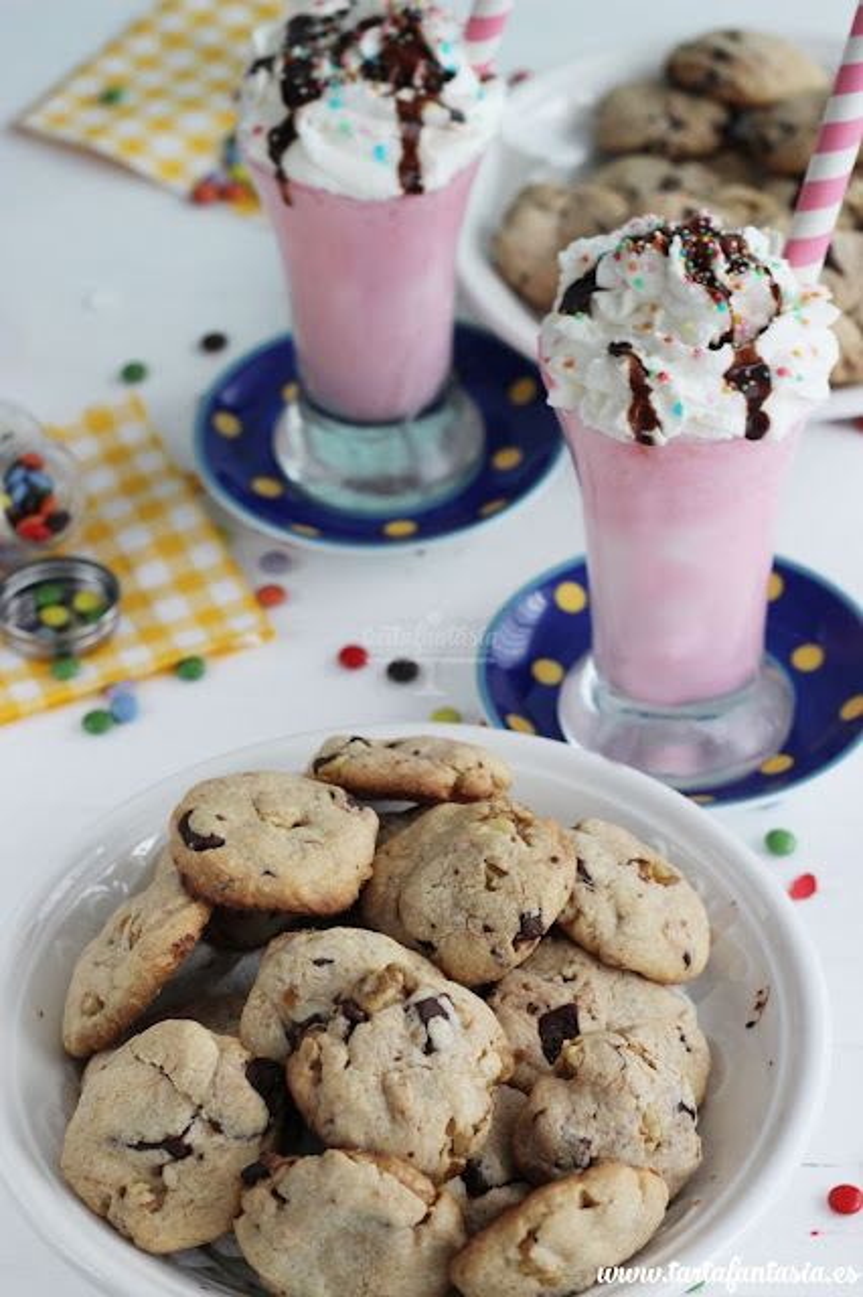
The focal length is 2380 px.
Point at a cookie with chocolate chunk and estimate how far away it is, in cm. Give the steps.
Position in the image: (404, 1071)
Edges: (288, 1066), (507, 1075)
Span in pixels = sqrt((507 - 288)^2 + (1075 - 1066)^2) = 219 px
Actual span: about 5.7 cm
Distance = focal length * actual span / span in pixels = 2380 * 5.7 / 219 = 61.9 cm
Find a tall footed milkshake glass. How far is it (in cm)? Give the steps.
Position in the image: (683, 485)
Edges: (679, 785), (683, 225)
Span in pixels = sqrt((683 - 679)^2 + (785 - 225)^2) = 560 px
Actual span: about 17.9 cm
Distance = focal length * actual span / span in pixels = 2380 * 17.9 / 560 = 76.1 cm
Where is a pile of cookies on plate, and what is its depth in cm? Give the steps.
Position in the image: (391, 1034)
Edges: (63, 1034), (701, 1034)
Span in pixels = 701 - 63 = 638 px
Actual span: about 17.1 cm
Distance = focal length * actual span / span in pixels = 2380 * 17.1 / 638 = 63.8 cm
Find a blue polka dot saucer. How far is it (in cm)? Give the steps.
Position in the image: (329, 527)
Edges: (199, 459), (560, 438)
Span in pixels = sqrt((560 - 199)^2 + (459 - 438)^2) = 362 px
Actual span: about 15.0 cm
Distance = focal length * actual span / span in pixels = 2380 * 15.0 / 362 = 98.6 cm
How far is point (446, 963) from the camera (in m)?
0.66
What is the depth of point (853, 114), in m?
0.74
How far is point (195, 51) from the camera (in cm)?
125.9
